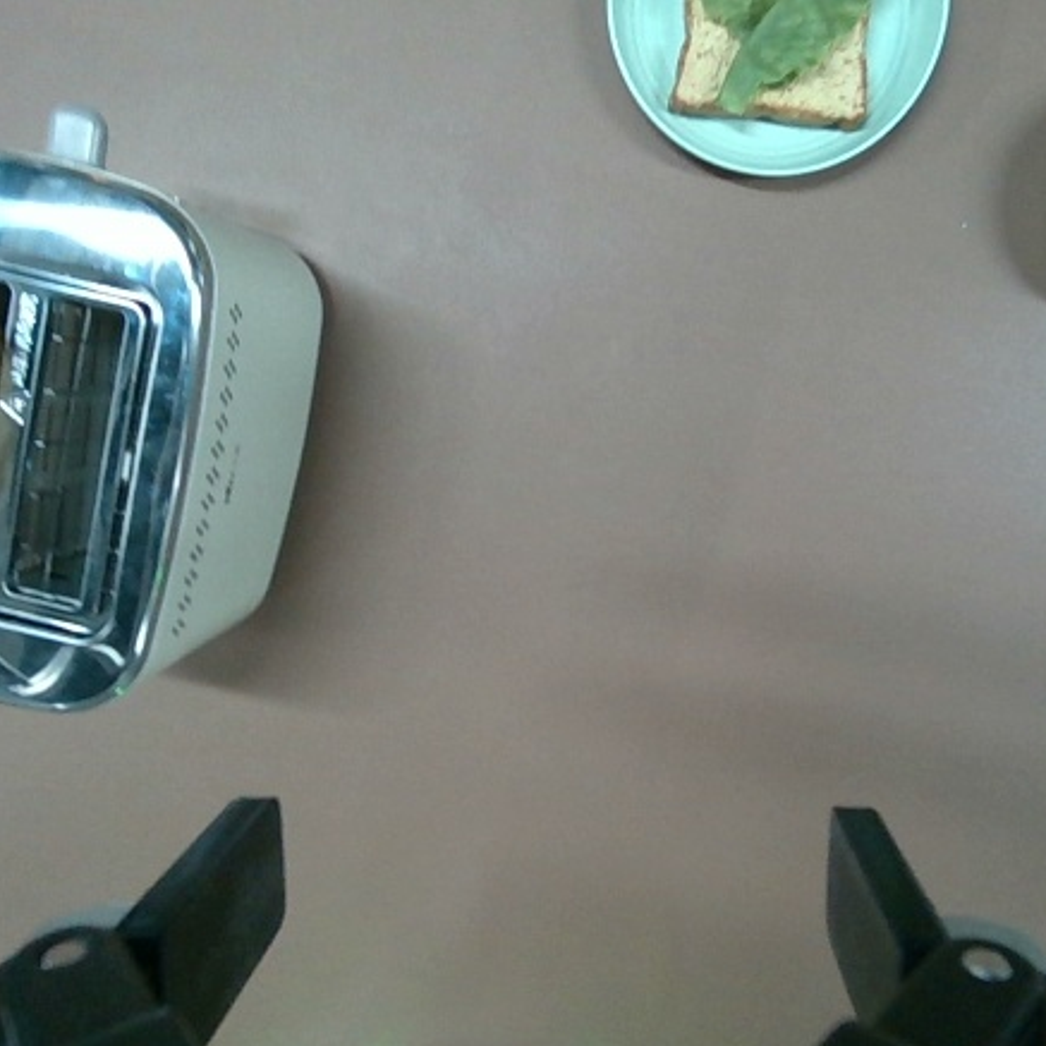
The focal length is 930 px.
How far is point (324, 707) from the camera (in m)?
0.618
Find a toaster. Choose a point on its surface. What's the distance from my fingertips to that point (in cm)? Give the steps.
Where the fingertips would meet: at (557, 856), depth ≈ 16.4 cm
Toaster: at (159, 326), depth ≈ 41.4 cm
Forward = object depth − fingertip depth = 41.4 − 16.4 = 25.0 cm
Right of the fingertips ≈ -19.4 cm
Down from the fingertips ≈ -14.3 cm
Total distance = √(forward² + right² + down²) = √(25.0² + (-19.4)² + (-14.3)²) = 34.7 cm
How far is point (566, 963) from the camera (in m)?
0.640
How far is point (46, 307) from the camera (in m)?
0.414
